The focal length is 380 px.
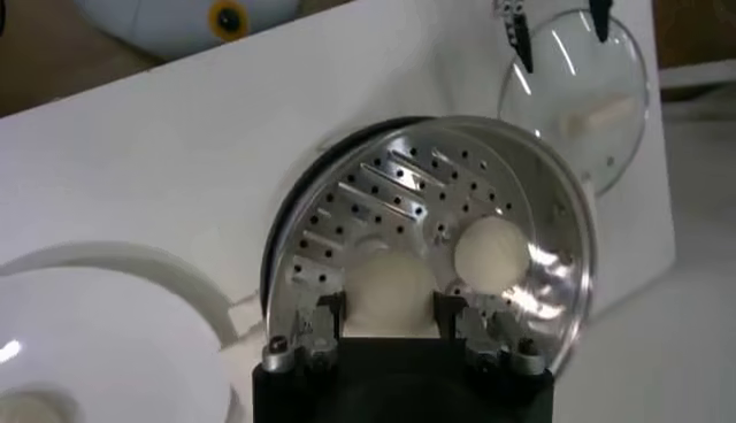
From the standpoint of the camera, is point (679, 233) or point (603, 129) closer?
point (603, 129)

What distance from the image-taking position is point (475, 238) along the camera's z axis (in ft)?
1.19

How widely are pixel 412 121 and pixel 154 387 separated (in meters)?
0.43

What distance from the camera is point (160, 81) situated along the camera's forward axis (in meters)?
0.40

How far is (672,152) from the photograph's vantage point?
4.048 feet

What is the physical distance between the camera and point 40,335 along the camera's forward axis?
1.292ft

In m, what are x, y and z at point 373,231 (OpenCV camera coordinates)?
(0.001, 0.017, 0.345)

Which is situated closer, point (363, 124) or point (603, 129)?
point (363, 124)

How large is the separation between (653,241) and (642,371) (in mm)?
255

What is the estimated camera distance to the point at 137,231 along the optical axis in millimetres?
412

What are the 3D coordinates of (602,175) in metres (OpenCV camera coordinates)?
(0.376, -0.062, 0.612)

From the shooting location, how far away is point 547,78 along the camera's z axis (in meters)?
0.55

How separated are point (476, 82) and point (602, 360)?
476 millimetres

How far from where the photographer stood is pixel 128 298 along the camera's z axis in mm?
410

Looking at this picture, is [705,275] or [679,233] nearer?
[705,275]

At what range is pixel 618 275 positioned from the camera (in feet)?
2.21

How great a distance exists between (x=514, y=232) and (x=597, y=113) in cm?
27.7

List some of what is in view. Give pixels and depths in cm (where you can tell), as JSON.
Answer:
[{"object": "bun", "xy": [388, 291]}, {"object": "perforated tray", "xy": [380, 217], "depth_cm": 34.6}]
